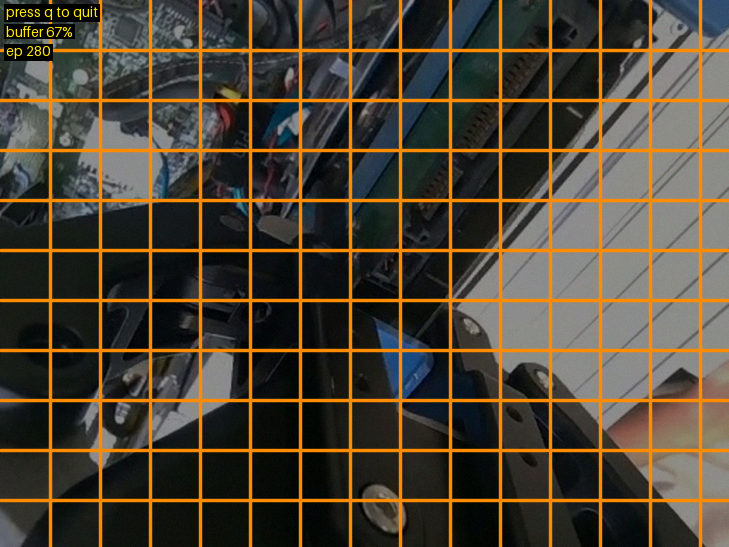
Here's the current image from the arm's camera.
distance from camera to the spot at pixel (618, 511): 96 millimetres
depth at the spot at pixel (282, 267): 116 millimetres
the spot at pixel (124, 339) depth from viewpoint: 98 millimetres
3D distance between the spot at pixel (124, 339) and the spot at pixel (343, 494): 54 millimetres
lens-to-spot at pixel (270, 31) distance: 304 millimetres
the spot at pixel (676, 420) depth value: 605 millimetres
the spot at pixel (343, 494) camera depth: 65 millimetres
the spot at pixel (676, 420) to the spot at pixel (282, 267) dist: 621 millimetres
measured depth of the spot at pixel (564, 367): 453 millimetres
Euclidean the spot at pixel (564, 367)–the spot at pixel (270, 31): 333 millimetres
